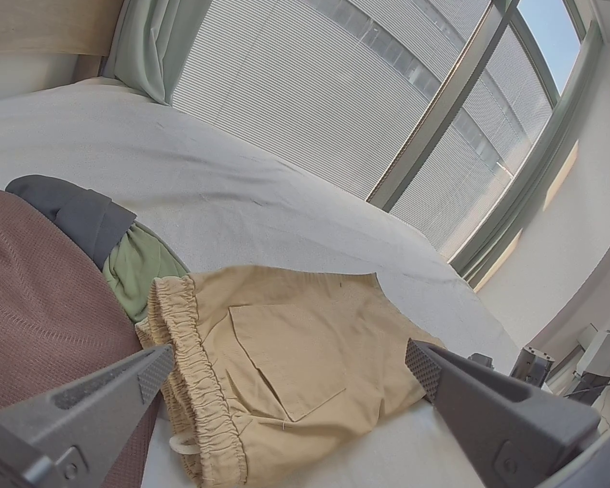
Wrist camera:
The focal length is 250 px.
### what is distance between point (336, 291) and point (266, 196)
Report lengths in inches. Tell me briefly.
About 12.9 in apart.

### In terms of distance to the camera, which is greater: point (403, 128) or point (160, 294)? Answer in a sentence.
Point (403, 128) is the more distant one.

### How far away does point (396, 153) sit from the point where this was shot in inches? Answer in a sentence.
It's roughly 56.0 in from the lens.

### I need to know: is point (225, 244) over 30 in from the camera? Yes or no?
No.

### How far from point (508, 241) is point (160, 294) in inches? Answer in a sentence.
It's about 89.8 in.

